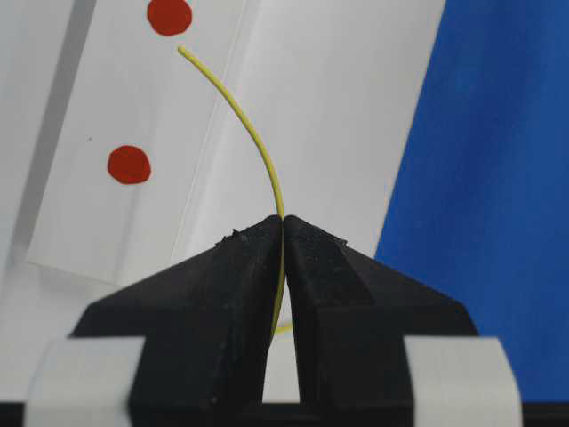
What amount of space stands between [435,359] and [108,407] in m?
0.038

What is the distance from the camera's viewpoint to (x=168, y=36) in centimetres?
22.0

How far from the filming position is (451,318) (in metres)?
0.074

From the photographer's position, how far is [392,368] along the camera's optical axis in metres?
0.066

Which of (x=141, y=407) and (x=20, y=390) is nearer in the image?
(x=141, y=407)

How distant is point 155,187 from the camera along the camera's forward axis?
225 millimetres

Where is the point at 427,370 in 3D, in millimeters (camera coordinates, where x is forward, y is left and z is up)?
(66, -18, -19)

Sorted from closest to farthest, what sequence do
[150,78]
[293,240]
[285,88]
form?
[293,240] < [150,78] < [285,88]

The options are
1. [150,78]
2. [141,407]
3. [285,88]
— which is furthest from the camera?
[285,88]

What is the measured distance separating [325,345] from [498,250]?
0.224 metres

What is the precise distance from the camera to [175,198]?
22.6 centimetres

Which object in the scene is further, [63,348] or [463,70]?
[463,70]

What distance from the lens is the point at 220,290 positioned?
3.34 inches

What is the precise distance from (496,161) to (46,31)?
208mm

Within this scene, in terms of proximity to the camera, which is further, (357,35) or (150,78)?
(357,35)

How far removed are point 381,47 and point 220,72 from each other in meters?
0.075

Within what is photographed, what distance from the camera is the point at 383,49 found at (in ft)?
0.818

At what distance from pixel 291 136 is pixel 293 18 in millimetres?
51

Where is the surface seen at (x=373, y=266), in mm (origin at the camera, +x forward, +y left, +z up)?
(105, -18, -11)

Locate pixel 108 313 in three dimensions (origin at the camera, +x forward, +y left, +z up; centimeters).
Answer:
(7.5, 2.2, -1.4)

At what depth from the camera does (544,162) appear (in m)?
0.269

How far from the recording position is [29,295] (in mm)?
239
